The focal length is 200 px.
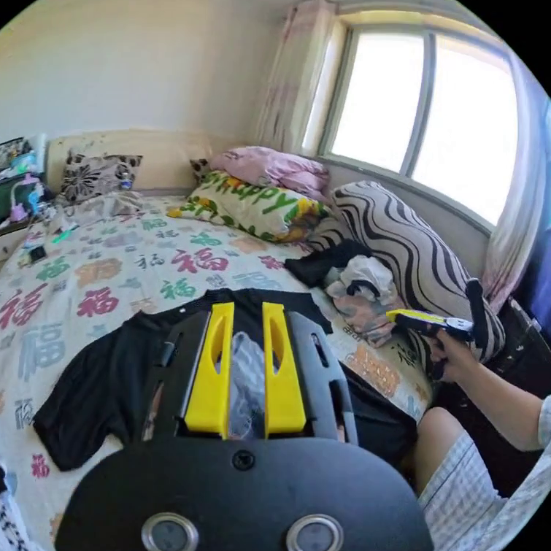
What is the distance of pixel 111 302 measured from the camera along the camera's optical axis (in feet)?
1.472

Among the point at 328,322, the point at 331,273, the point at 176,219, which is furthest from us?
the point at 176,219

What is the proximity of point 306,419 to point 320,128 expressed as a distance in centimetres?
199.5

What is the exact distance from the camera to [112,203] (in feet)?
3.212

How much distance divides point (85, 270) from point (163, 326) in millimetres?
443

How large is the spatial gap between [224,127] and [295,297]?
1.930 m

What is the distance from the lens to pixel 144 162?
1.377 meters

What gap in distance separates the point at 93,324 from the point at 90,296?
0.128m

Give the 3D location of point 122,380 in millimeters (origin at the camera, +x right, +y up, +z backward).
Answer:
(-282, -192, -280)

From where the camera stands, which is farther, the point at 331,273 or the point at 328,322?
the point at 331,273

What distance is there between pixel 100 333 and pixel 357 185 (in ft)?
4.103

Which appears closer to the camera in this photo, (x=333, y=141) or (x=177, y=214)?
(x=177, y=214)

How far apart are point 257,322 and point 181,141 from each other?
1.847 meters

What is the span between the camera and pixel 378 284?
62.0 cm

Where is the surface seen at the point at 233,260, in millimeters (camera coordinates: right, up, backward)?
(-165, 59, -797)

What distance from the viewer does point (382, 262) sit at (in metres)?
0.731

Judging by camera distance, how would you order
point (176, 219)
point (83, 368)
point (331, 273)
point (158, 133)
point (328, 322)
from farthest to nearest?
point (158, 133)
point (176, 219)
point (331, 273)
point (328, 322)
point (83, 368)

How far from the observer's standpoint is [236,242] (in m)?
0.984

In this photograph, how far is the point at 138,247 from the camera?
0.735 meters

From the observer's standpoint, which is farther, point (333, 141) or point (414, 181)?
point (333, 141)

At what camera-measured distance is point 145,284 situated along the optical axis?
54.7cm

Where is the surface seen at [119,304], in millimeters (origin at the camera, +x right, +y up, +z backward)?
(-423, -70, -451)

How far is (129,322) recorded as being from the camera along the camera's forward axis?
0.401 m
